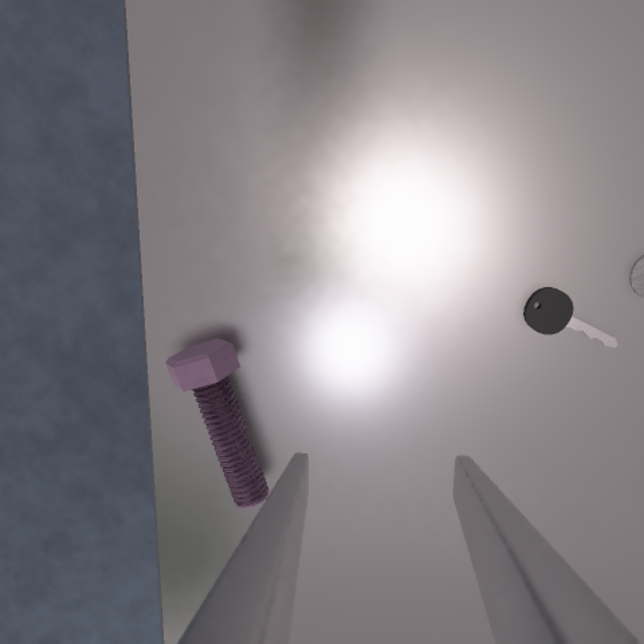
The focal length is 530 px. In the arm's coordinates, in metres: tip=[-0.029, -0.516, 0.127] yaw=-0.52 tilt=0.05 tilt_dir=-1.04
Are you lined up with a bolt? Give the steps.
Bolt: pixel (222, 415)
Going straight down, the gripper lands at: (357, 348)
Gap right in the image ≈ -0.071 m
Gap up in the image ≈ -0.029 m
Image right, in the arm's axes = (cos(yaw), sin(yaw)) = (cos(-0.52), sin(-0.52)) = (0.868, -0.497)
Image up, in the arm's axes = (-sin(yaw), cos(yaw)) = (0.497, 0.868)
Move = gap right * image right + gap up * image up = -0.071 * (0.868, -0.497) + (-0.029) * (0.497, 0.868) = (-0.076, 0.010) m
Goal = tip + move = (-0.029, -0.516) + (-0.076, 0.010) = (-0.105, -0.506) m
Length of the move = sqrt((-0.076)^2 + 0.010^2) = 0.077 m
Lined up (within 0.02 m)? 0.077 >= 0.02, so no
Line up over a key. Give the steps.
Key: pixel (558, 315)
Going straight down, the gripper lands at: (357, 348)
Gap right in the image ≈ 0.108 m
Gap up in the image ≈ 0.020 m
Image right, in the arm's axes = (cos(yaw), sin(yaw)) = (cos(-0.52), sin(-0.52)) = (0.868, -0.497)
Image up, in the arm's axes = (-sin(yaw), cos(yaw)) = (0.497, 0.868)
Move = gap right * image right + gap up * image up = 0.108 * (0.868, -0.497) + 0.020 * (0.497, 0.868) = (0.104, -0.036) m
Goal = tip + move = (-0.029, -0.516) + (0.104, -0.036) = (0.075, -0.552) m
Length of the move = sqrt(0.104^2 + (-0.036)^2) = 0.110 m
Already lined up (within 0.02 m)? 0.110 >= 0.02, so no
